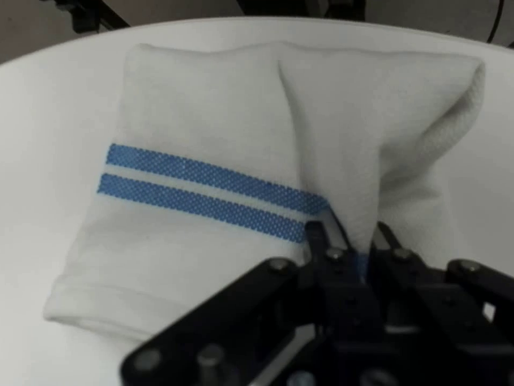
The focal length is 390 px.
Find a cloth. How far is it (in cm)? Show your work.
Pixel: (217, 102)
Edge pixels: (98, 184), (440, 206)
Apparent size = √((440 − 98)² + (206 − 184)²) = 343 px
Actual size ≈ 15.7 cm
Depth = focal length × actual size / apparent size = 390 × 15.7 / 343 = 17.9 cm
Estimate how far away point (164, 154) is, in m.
0.185
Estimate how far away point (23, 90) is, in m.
0.244
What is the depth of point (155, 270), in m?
0.182
